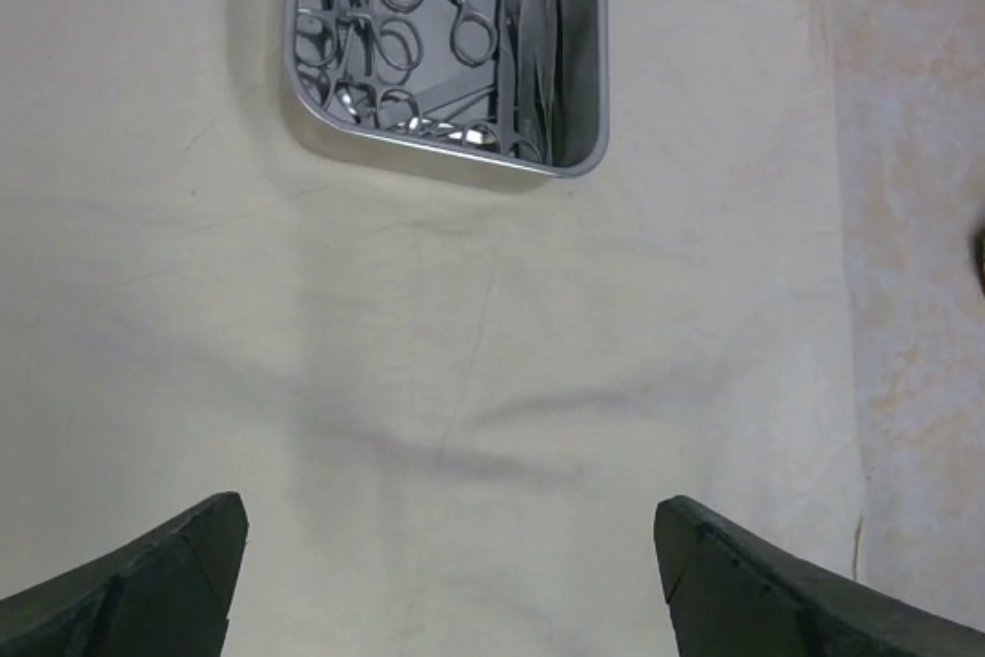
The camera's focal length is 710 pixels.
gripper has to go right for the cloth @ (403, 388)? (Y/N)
N
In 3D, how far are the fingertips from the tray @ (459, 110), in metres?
0.282m
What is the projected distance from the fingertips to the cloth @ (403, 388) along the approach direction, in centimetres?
15.4cm
